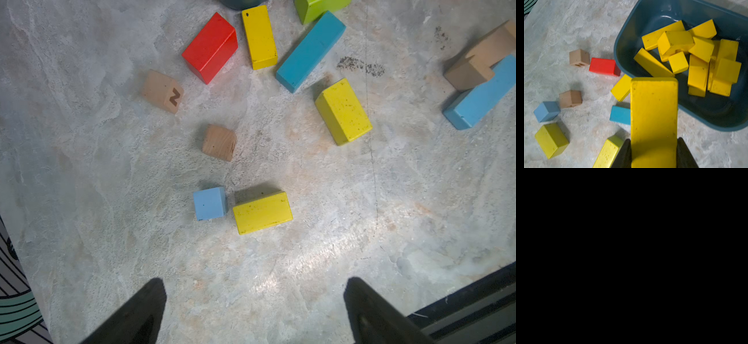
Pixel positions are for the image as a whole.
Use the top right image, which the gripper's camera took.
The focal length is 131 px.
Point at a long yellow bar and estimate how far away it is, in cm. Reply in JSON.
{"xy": [653, 107], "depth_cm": 8.0}
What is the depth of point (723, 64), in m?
0.210
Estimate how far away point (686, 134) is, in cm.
23.9
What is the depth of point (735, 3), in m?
0.271
